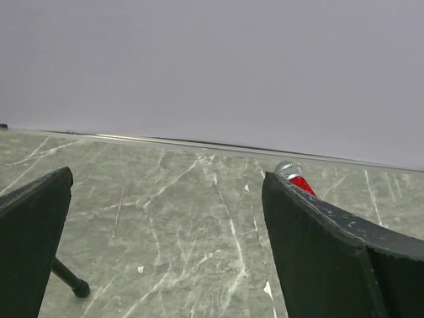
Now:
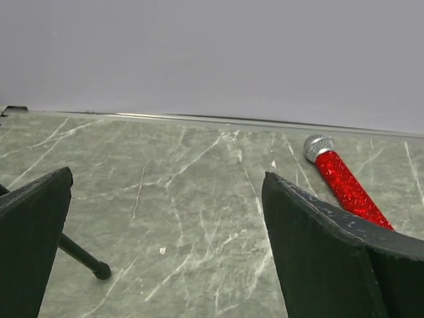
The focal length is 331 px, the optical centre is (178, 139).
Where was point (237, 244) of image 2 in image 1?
[212, 263]
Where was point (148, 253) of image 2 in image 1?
[126, 272]
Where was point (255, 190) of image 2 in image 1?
[229, 212]
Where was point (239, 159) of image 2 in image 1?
[214, 182]
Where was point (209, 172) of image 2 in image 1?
[186, 193]
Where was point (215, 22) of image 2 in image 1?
[196, 53]
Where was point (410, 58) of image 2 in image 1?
[369, 95]
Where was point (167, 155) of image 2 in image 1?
[146, 176]
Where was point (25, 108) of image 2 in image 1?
[5, 126]
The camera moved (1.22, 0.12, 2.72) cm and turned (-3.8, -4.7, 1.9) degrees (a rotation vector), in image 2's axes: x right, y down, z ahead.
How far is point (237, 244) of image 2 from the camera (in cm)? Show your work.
Same point in image 1: (212, 263)
Lens distortion: small
With the camera's turn undone = (212, 263) rotated by (3.8, 4.7, -1.9) degrees = (242, 238)
Disparity in y = 238 − 244 = -6 px, too small to triangulate
Depth ≈ 45.0 cm
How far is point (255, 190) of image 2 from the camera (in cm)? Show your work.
Same point in image 1: (229, 212)
Lens distortion: small
With the camera's turn undone = (229, 212) rotated by (3.8, 4.7, -1.9) degrees = (258, 188)
Disparity in x = 258 − 255 = 3 px, too small to triangulate
Depth ≈ 52.5 cm
